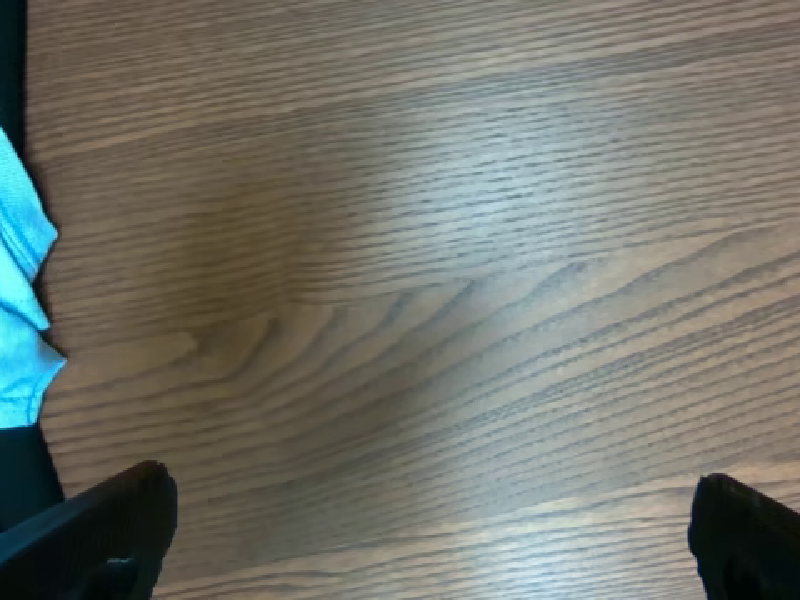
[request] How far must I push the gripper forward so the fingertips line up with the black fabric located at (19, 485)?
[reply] 0.113 m.
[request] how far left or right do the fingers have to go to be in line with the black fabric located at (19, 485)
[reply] 0.193 m to the left.
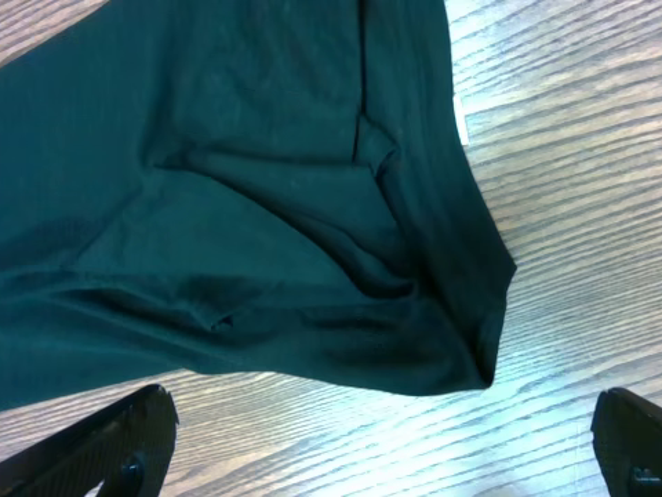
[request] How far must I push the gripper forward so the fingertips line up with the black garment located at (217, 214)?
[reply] 0.170 m.
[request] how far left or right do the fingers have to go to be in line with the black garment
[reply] 0.097 m to the left.
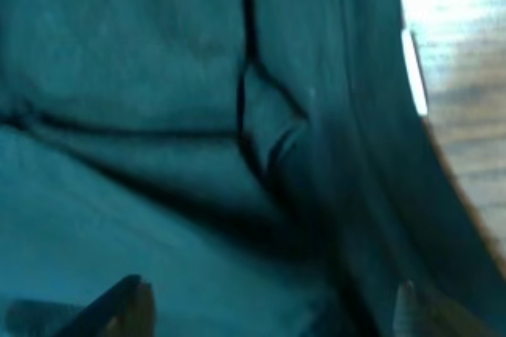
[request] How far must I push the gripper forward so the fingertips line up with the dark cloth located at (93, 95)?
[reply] 0.107 m.
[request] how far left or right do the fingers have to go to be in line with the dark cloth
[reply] 0.068 m to the left.
